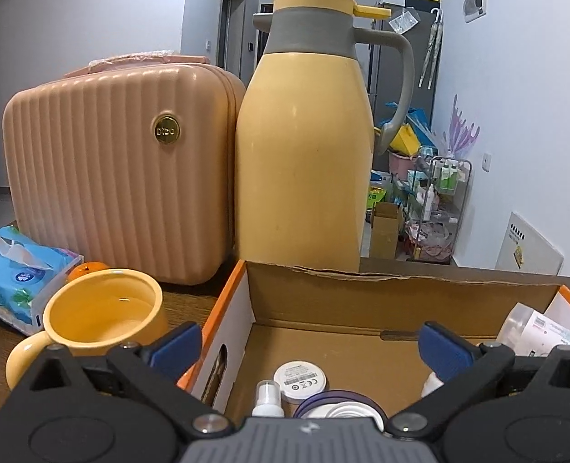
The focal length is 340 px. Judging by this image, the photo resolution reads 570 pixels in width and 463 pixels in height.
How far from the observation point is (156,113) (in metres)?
0.280

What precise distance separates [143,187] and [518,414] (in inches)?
13.00

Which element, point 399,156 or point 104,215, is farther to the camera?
point 399,156

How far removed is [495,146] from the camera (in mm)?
1405

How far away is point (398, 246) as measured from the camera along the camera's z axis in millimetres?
2093

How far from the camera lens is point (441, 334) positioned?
113 mm

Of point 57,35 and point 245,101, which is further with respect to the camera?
point 57,35

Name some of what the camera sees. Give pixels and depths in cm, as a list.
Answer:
- purple-rimmed lid (340, 408): 20.9 cm
- cardboard box (404, 301): 29.1 cm

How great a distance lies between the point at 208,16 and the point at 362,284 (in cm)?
305.7

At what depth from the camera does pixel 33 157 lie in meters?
0.308

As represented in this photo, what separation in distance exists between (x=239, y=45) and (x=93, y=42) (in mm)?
1781

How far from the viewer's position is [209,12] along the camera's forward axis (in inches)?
99.69

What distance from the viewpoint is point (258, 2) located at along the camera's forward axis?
3793 mm

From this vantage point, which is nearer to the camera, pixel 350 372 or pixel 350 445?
pixel 350 445

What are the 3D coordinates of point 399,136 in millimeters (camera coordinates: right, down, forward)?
(830, -705, 2325)

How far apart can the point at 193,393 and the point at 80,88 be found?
0.981ft

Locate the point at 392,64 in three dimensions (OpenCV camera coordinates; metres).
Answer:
(0.854, -1.376, 2.450)

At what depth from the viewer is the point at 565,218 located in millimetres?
844
